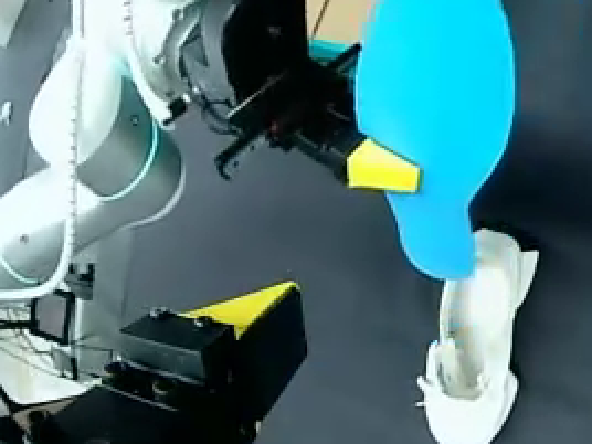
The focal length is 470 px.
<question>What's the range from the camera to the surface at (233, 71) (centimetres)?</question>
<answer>26.5 cm.</answer>
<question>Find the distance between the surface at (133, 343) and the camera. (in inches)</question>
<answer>3.4 in.</answer>
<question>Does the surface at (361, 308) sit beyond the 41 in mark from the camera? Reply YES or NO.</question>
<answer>NO.</answer>
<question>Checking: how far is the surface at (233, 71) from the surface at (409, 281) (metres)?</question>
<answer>0.401 m.</answer>
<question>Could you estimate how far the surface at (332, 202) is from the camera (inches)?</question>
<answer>25.4 in.</answer>
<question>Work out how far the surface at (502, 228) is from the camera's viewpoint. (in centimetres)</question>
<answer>51.8 cm.</answer>
